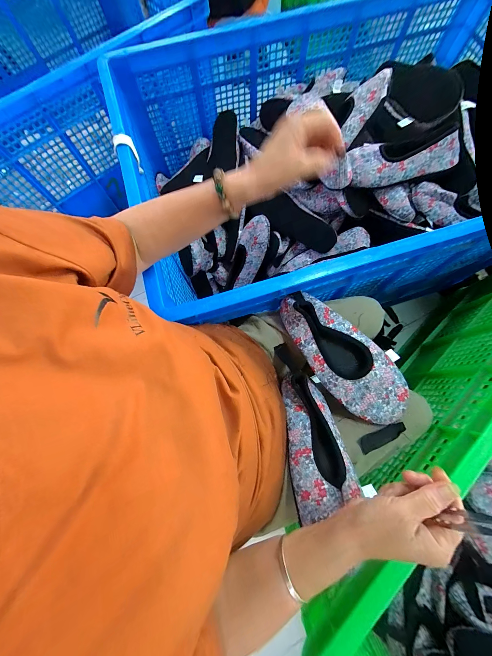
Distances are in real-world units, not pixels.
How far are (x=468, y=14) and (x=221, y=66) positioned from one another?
71.7cm

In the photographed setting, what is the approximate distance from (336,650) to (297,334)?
0.380 meters

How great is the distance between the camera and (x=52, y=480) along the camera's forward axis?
0.135 metres

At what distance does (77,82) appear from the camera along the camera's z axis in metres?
0.573

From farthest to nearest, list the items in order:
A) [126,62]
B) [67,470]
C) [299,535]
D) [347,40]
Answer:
[347,40] → [126,62] → [299,535] → [67,470]

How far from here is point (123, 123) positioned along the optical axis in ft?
2.218

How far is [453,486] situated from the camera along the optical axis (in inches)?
8.90

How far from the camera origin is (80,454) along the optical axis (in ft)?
0.498

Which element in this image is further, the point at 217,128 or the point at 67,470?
the point at 217,128

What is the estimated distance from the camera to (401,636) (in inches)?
18.61

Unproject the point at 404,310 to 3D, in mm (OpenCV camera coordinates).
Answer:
(609, -66, 927)

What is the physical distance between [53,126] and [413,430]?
3.408 ft

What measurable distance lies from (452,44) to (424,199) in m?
0.588

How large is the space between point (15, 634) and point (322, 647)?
13.28 inches

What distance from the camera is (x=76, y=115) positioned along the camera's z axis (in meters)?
0.621

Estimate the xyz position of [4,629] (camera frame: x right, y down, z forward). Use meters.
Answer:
(-0.109, 0.136, 0.109)

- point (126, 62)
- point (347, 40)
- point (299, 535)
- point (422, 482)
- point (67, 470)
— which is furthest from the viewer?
point (347, 40)

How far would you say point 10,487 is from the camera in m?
0.121

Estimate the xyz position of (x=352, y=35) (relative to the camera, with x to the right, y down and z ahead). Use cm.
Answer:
(28.4, -78.5, 64.8)

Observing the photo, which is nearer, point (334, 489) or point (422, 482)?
point (422, 482)

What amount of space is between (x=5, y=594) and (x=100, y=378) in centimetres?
10.9

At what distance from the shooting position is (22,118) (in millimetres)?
569

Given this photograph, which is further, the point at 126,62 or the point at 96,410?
the point at 126,62
